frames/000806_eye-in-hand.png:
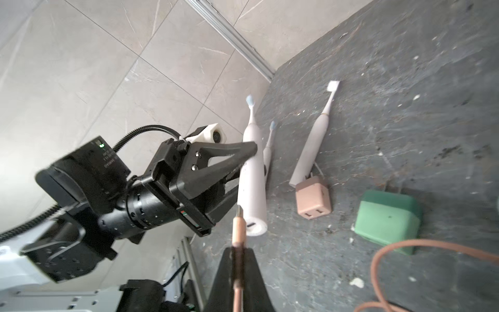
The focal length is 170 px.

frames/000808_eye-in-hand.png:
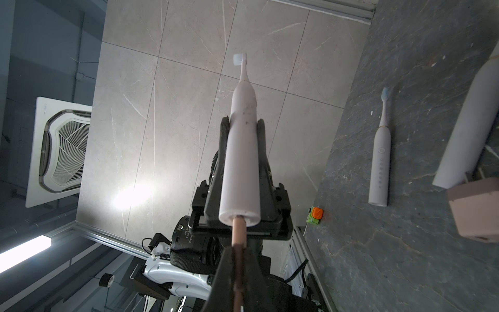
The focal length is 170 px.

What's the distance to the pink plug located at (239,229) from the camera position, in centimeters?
Approximately 9.3 cm

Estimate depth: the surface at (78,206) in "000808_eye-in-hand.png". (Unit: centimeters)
Approximately 74.7 cm

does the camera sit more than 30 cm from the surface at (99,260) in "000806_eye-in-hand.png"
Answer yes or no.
No

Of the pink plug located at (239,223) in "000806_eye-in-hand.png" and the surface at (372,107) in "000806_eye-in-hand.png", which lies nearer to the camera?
The pink plug located at (239,223) in "000806_eye-in-hand.png"

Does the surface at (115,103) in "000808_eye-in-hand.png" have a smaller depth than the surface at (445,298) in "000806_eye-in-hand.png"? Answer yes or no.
No

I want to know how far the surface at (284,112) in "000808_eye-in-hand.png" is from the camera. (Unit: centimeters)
Approximately 63.3 cm

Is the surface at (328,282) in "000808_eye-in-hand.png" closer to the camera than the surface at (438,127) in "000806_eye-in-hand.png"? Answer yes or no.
No

